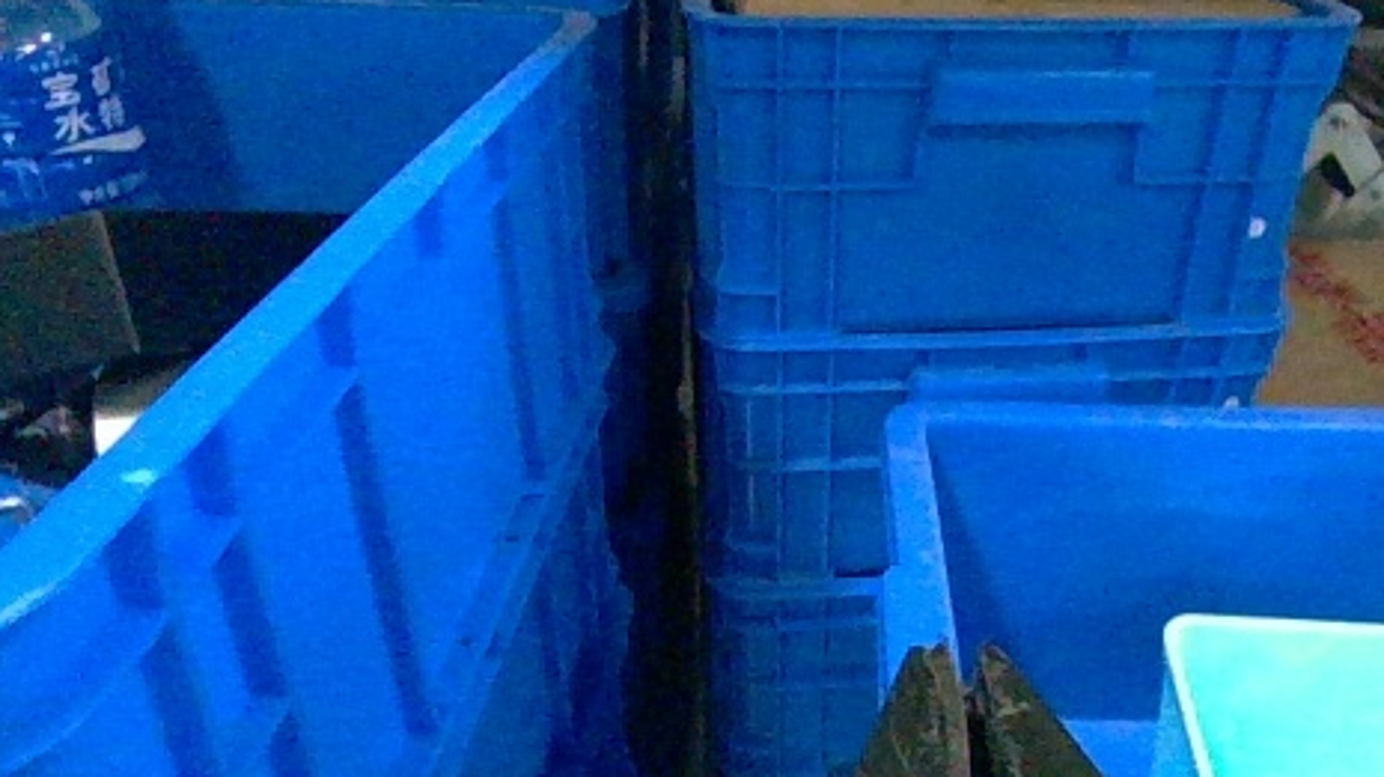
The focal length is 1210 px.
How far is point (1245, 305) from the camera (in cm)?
64.7
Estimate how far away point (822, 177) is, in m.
0.572
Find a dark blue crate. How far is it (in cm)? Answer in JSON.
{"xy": [909, 174], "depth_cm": 57.6}
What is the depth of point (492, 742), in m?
0.420
